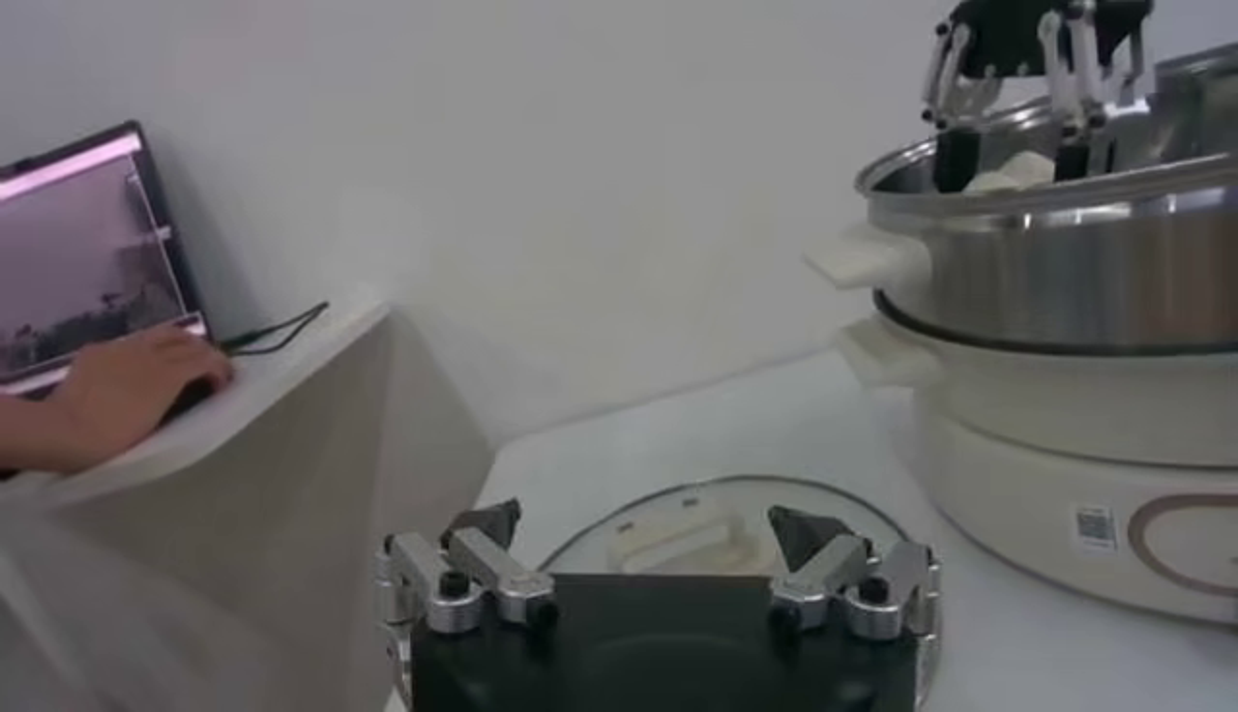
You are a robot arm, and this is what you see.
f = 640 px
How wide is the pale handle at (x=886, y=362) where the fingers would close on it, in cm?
3.4 cm.

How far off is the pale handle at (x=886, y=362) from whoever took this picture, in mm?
356 mm.

